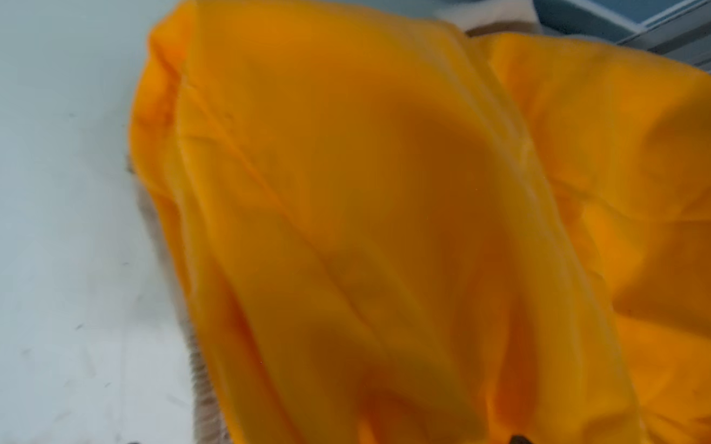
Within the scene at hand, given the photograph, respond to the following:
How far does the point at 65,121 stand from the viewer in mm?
129

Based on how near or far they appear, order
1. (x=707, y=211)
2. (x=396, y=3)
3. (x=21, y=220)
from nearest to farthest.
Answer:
(x=21, y=220) → (x=707, y=211) → (x=396, y=3)

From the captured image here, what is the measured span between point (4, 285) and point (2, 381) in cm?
3.1

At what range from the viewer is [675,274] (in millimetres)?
172

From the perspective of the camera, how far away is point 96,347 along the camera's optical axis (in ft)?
0.413

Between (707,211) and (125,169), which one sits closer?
(125,169)

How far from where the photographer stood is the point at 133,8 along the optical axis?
14.4 centimetres

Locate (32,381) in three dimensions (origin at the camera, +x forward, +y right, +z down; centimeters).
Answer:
(11.5, -11.5, 5.3)

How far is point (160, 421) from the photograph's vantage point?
0.437 feet

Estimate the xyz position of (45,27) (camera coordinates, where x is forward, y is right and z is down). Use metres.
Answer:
(0.129, -0.115, -0.068)

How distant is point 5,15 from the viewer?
124 millimetres

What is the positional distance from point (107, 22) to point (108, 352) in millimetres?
121

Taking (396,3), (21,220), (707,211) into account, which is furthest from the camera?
(396,3)

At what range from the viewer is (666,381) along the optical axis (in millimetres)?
166

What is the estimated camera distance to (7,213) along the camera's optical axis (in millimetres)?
117

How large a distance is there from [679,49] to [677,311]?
0.666ft

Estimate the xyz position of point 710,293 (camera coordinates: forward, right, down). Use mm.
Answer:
(165, 146, 28)

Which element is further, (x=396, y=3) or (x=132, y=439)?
(x=396, y=3)

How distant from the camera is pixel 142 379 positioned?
0.132 m

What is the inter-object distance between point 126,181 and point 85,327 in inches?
2.12

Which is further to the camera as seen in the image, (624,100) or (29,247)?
(624,100)

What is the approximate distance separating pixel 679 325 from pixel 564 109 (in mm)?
98
